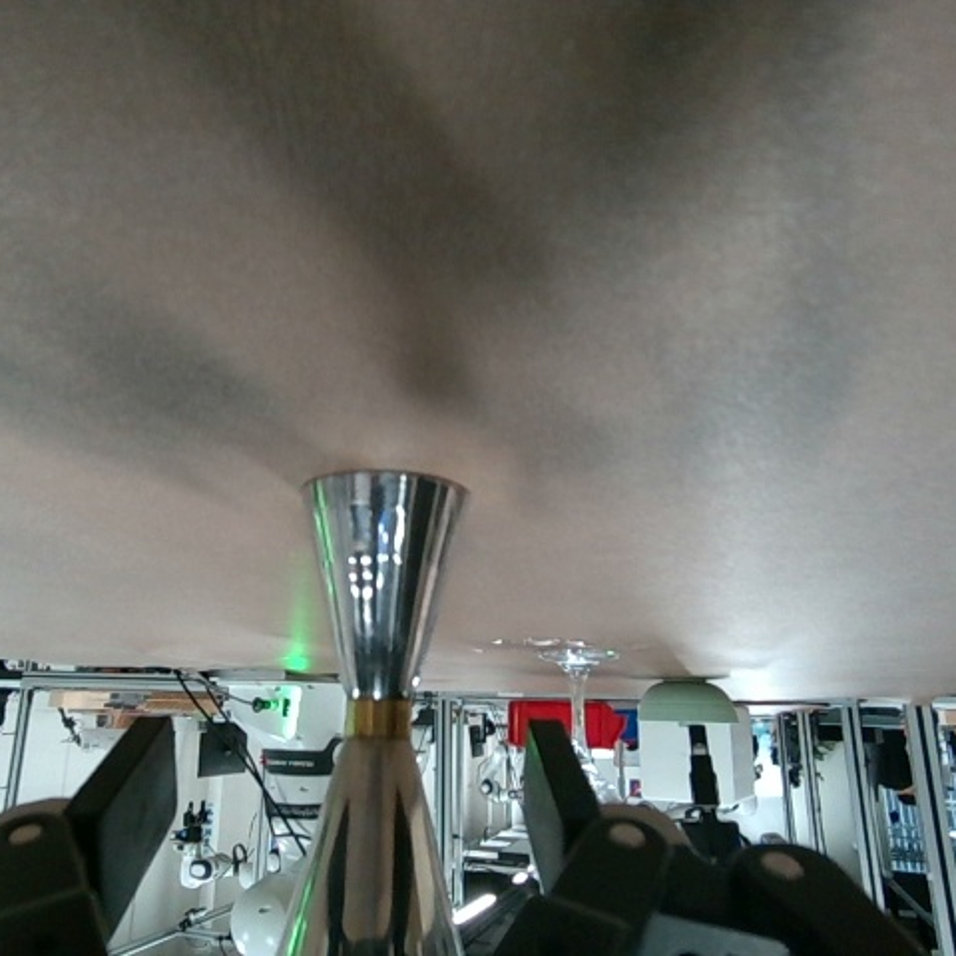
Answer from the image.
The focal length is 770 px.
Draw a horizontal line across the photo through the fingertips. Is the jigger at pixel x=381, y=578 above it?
yes

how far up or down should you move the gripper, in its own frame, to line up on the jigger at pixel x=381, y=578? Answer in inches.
1.6 inches up

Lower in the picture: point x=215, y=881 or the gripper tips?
point x=215, y=881

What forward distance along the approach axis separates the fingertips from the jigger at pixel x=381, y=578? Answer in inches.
0.6 inches

